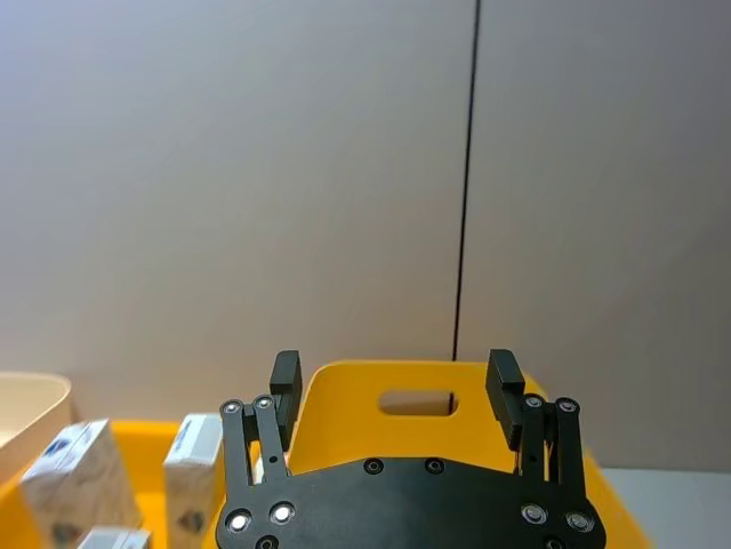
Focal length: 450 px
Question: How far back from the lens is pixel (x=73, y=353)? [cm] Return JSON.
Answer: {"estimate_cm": 47.0}

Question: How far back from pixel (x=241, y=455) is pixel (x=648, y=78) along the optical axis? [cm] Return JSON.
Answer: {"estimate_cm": 23.8}

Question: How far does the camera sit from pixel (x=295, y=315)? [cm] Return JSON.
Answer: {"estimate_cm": 44.3}

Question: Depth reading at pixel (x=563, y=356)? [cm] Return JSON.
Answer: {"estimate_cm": 43.7}

